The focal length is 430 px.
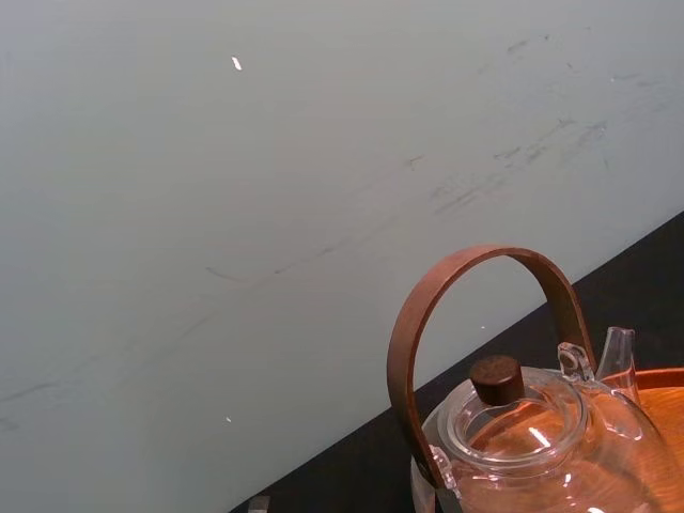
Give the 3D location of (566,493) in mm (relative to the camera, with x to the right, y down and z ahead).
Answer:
(99, 106, 187)

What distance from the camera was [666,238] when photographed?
19.02 inches

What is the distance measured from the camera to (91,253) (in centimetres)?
36.9

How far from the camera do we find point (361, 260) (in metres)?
0.425

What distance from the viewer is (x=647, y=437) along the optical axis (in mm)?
197

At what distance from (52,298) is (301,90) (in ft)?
0.941

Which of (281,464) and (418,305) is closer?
(418,305)

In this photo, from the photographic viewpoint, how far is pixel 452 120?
1.371 ft

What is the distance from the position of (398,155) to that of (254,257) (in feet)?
0.554

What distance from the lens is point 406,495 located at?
0.351 m

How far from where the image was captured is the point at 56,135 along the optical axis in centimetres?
34.5

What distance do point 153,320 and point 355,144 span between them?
249 millimetres

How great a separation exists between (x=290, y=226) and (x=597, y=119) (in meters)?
0.351

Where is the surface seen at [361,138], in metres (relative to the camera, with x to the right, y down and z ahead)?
(0.015, -0.112, 0.401)

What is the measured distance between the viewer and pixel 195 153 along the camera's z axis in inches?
14.57

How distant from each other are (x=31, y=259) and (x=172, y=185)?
0.441ft

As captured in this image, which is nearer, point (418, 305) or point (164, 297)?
point (418, 305)

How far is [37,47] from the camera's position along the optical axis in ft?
1.085

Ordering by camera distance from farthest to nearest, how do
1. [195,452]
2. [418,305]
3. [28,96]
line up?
[195,452], [28,96], [418,305]

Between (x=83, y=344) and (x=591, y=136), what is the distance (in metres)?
0.554

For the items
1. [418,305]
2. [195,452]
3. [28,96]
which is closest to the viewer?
[418,305]

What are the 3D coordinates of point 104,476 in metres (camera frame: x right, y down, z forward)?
(-0.237, 0.216, 0.412)
